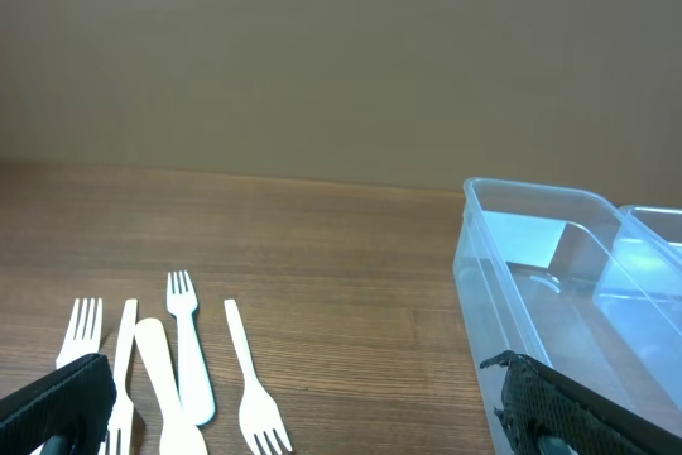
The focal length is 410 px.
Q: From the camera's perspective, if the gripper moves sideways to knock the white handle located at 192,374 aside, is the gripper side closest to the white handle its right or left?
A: left
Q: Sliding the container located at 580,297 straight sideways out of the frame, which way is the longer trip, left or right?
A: left
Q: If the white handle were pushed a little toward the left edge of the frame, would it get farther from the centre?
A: yes
